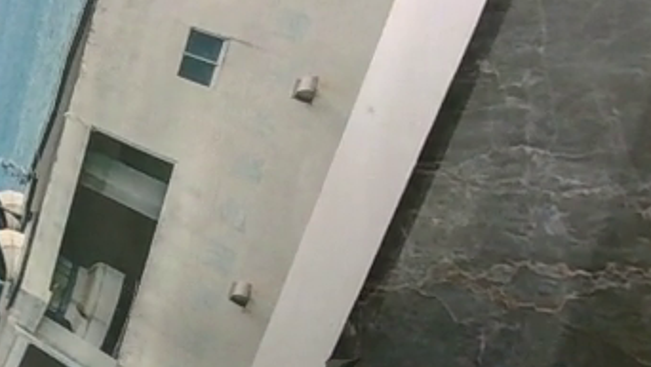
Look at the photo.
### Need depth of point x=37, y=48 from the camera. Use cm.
About 18.0 centimetres

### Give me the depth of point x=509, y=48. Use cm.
About 14.5 centimetres

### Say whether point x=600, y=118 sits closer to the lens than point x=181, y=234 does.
Yep

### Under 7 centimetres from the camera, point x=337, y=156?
Nope

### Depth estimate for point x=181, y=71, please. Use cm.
About 16.5 centimetres

